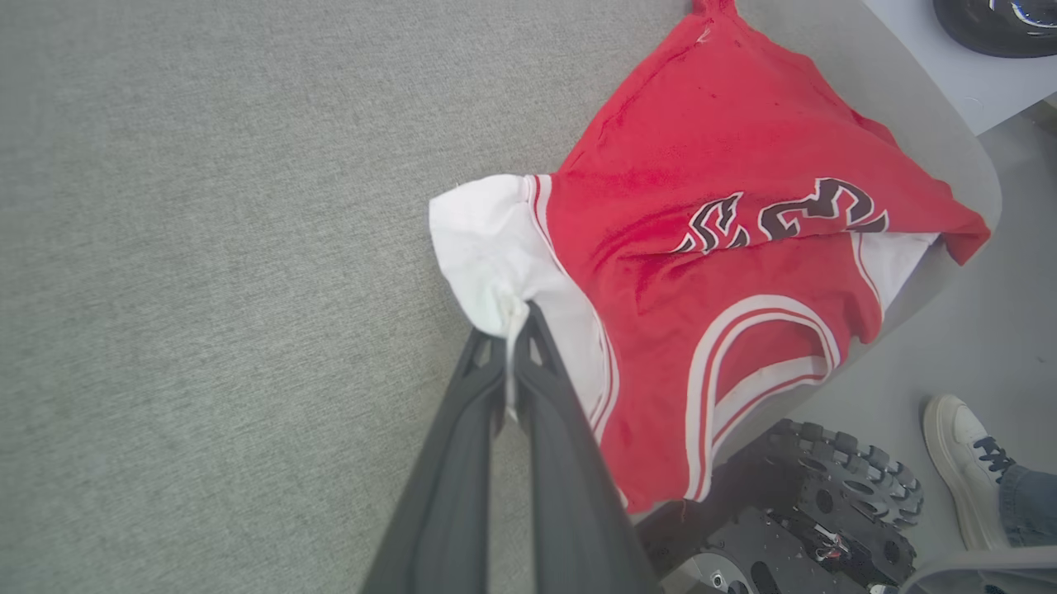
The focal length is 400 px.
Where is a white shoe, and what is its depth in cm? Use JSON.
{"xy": [949, 462], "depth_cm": 67.4}
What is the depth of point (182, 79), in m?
0.205
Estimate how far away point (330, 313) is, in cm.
18.5
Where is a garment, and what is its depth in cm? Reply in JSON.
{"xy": [727, 166], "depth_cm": 25.6}
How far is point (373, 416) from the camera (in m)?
0.179
